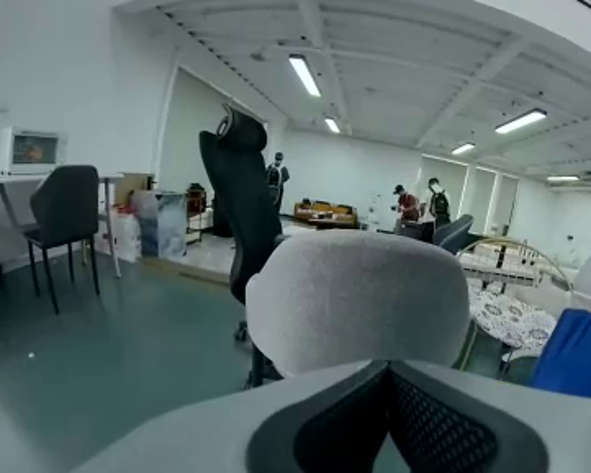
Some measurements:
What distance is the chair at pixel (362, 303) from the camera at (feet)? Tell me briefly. The distance between the lens and the chair at pixel (362, 303) is 0.9 ft.
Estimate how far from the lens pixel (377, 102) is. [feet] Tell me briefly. From where the picture was taken, pixel (377, 102) is about 13.3 ft away.
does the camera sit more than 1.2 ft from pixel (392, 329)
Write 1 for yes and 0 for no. 0
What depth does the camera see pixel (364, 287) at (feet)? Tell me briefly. In this image, the depth of pixel (364, 287) is roughly 0.9 ft.
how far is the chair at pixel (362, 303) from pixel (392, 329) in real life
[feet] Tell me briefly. The straight-line distance between pixel (392, 329) and the chair at pixel (362, 303) is 0.2 ft.
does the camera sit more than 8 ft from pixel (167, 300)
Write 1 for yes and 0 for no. 0
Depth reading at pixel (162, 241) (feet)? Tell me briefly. Seen from the camera, pixel (162, 241) lies at a depth of 9.8 ft.
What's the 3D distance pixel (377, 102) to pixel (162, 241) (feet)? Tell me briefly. The distance from pixel (377, 102) to pixel (162, 241) is 13.2 ft.
